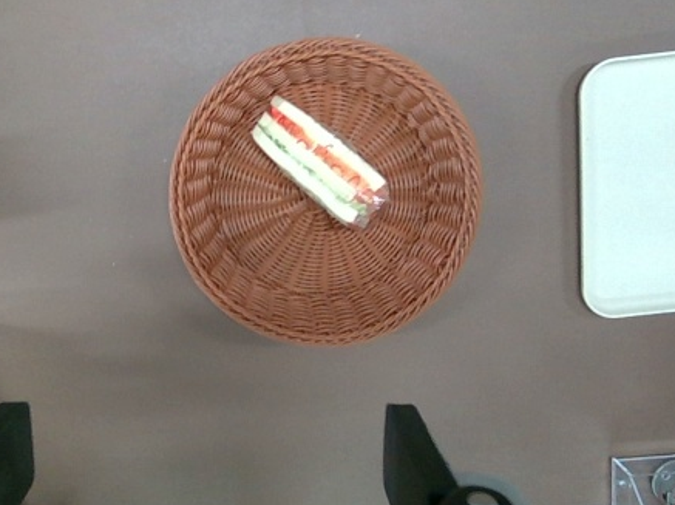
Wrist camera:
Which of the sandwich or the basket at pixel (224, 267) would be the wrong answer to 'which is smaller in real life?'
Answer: The basket.
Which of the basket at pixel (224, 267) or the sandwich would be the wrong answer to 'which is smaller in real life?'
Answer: The basket.
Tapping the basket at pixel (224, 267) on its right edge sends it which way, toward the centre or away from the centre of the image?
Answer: Away from the centre.
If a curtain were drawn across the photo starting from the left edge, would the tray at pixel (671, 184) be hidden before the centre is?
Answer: No.
